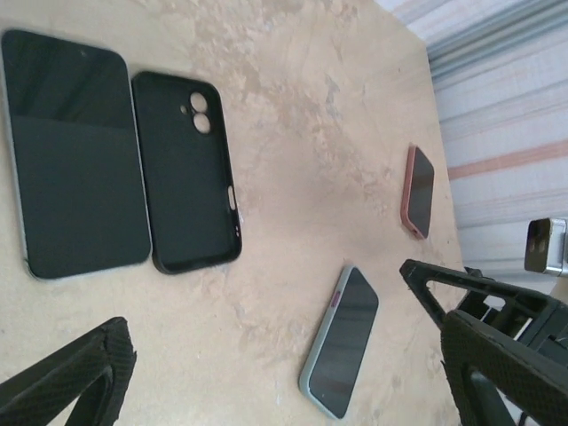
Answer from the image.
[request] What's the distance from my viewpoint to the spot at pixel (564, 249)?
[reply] 23.8 centimetres
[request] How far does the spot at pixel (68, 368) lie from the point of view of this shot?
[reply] 7.0 centimetres
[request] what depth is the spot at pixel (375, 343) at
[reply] 41.9 centimetres
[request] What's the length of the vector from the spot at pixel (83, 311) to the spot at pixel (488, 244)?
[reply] 74.0 centimetres
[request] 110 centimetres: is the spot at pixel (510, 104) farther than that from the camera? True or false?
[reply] false
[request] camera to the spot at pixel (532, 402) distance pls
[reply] 6.2 centimetres
